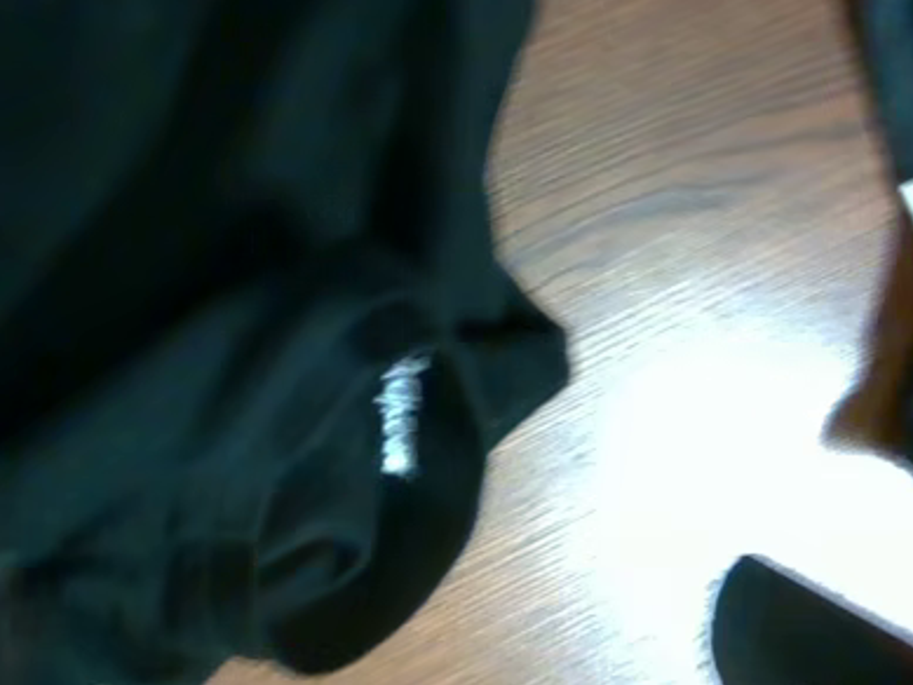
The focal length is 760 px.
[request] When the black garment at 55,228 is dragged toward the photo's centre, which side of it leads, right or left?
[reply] Right.
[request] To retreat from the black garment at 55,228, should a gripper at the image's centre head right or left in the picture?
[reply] Right.
